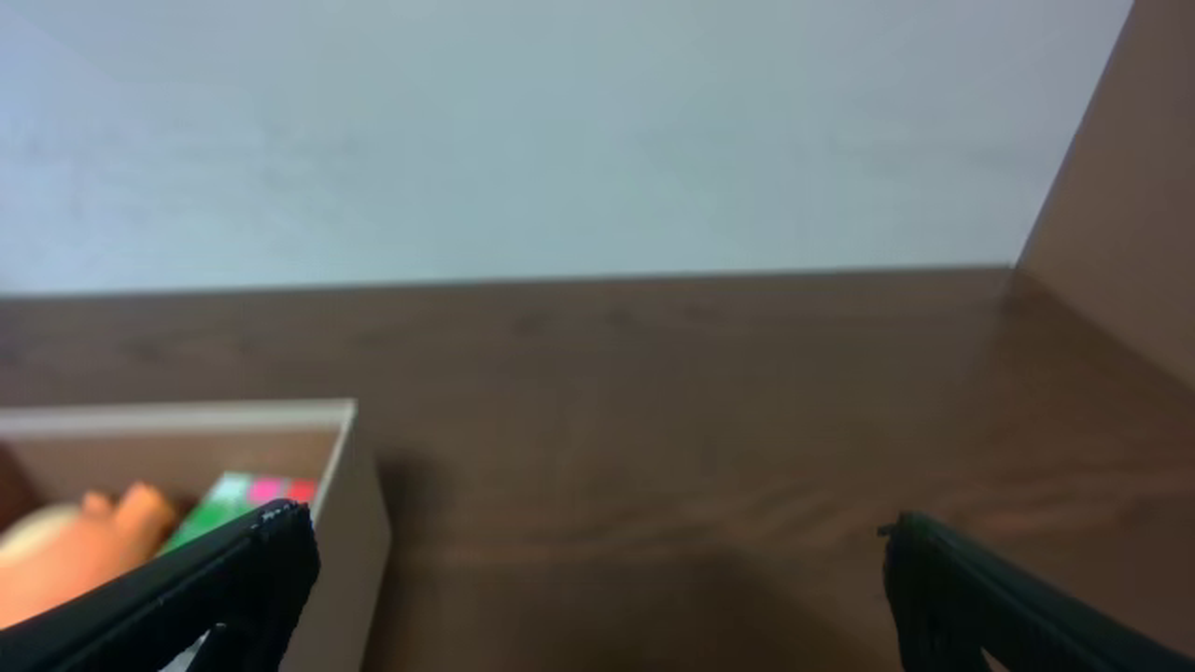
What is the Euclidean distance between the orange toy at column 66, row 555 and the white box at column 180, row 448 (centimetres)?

6.0 centimeters

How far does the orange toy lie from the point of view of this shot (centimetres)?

25.6 centimeters

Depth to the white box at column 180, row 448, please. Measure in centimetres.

30.0 centimeters

